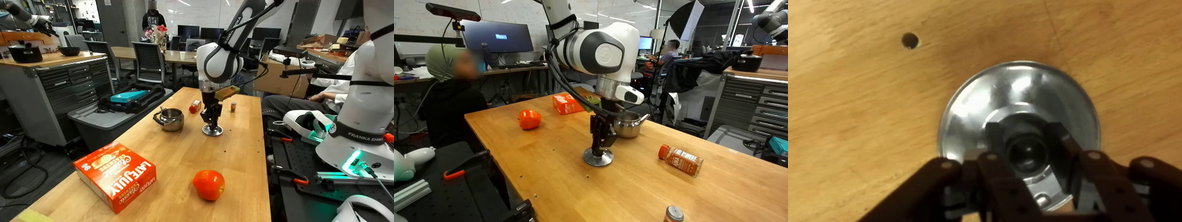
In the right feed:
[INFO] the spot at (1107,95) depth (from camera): 7 in
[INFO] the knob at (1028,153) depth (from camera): 6 in
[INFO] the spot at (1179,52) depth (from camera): 7 in
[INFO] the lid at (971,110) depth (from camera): 7 in
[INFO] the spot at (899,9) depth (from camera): 7 in
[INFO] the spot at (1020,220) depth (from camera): 3 in
